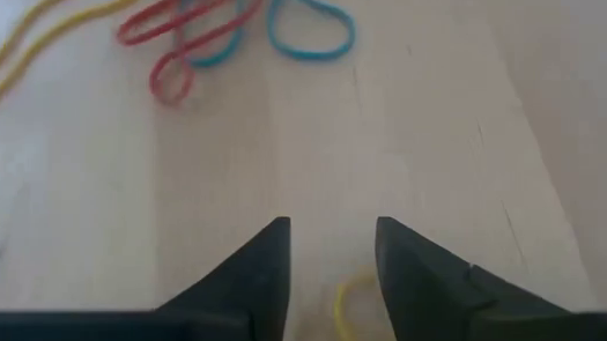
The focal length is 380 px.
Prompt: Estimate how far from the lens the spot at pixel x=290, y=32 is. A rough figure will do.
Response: Relative to the camera, the spot at pixel x=290, y=32 sits at a depth of 160 mm.

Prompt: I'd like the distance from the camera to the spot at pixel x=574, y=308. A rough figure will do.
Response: In this image, the depth of the spot at pixel x=574, y=308 is roughly 112 mm.

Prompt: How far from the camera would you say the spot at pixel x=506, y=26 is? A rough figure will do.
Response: The spot at pixel x=506, y=26 is at a depth of 149 mm.

